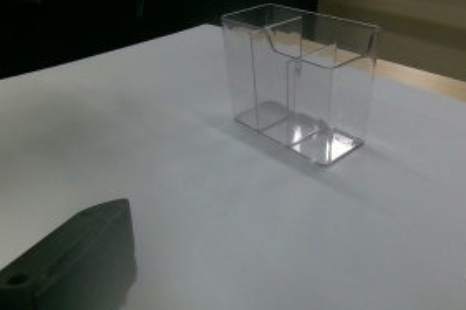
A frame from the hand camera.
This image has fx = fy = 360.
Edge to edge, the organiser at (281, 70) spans 13.0 cm.
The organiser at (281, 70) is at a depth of 28.3 cm.
